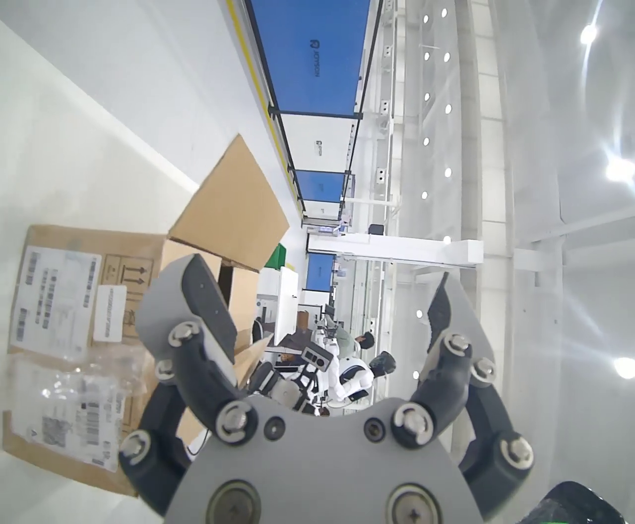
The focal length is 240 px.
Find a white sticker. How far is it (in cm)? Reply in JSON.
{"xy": [111, 297], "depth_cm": 19.5}
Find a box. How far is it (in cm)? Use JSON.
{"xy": [234, 223], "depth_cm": 31.7}
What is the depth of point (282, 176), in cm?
393.6
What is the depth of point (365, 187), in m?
6.841
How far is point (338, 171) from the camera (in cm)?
412.4
